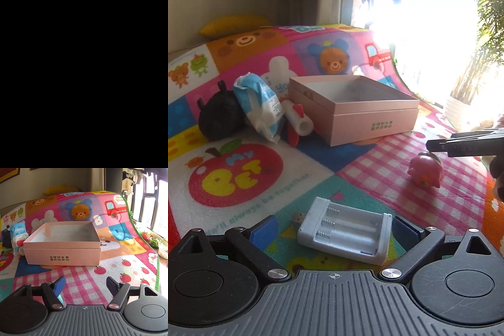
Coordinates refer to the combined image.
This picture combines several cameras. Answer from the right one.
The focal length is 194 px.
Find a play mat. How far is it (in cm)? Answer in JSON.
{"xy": [308, 178], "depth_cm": 23.1}
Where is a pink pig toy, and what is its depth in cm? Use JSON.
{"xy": [426, 172], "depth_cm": 21.9}
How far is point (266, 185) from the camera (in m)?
0.214
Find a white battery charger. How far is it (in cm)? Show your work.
Pixel: (345, 234)
Opposite edges: (302, 220), (389, 241)
Size in the image = sqrt((389 - 302)^2 + (241 - 220)^2) = 89 px
Actual size ≈ 7.6 cm
Depth = focal length * actual size / size in the image = 194 * 7.6 / 89 = 16.6 cm
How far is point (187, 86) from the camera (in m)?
0.319
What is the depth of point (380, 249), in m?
0.146
